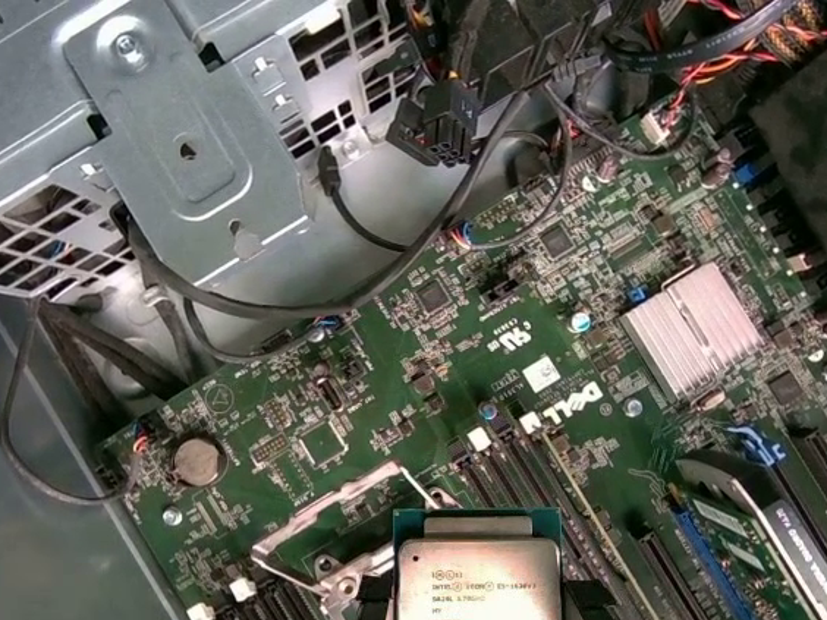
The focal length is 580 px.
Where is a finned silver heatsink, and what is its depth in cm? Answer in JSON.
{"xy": [692, 330], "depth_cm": 23.9}
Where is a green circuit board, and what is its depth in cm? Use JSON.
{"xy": [471, 330], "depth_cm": 25.0}
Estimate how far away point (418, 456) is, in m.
0.249
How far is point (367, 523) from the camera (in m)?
0.249
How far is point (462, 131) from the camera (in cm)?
16.6
